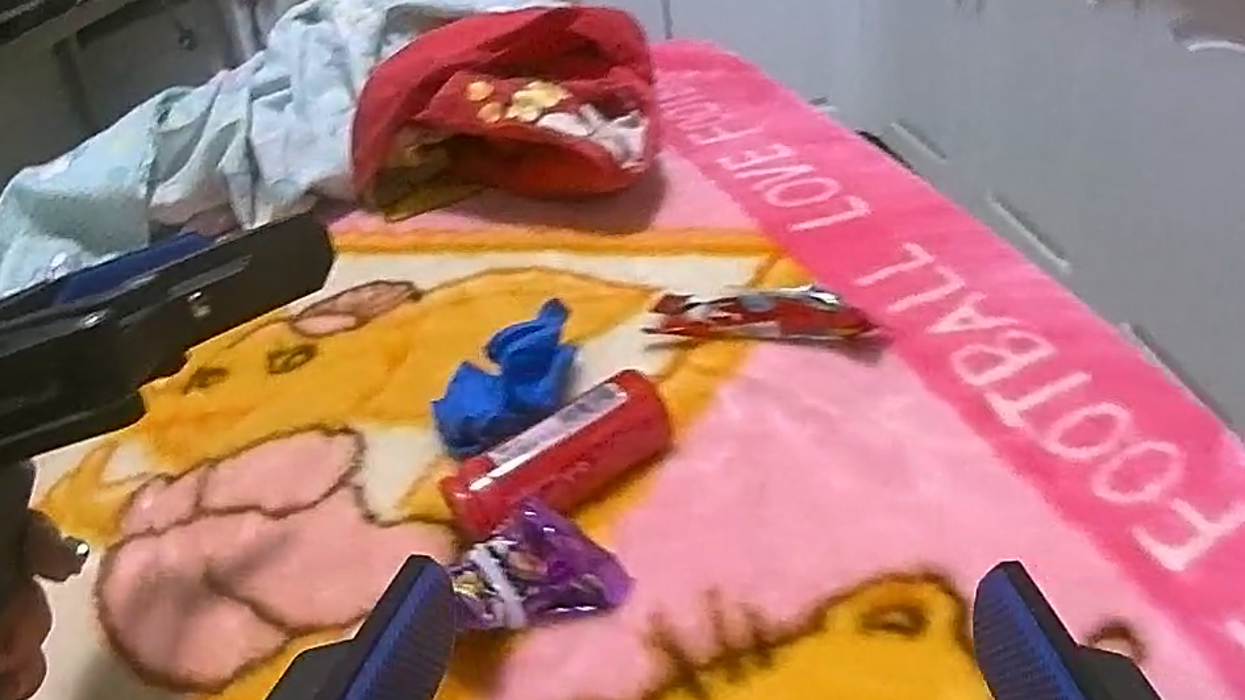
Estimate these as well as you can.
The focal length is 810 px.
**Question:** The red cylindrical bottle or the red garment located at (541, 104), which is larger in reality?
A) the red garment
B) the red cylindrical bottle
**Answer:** A

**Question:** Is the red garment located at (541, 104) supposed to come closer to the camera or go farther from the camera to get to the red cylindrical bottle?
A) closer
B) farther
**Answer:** A

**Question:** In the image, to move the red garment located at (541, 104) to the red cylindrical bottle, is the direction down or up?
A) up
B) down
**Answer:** B

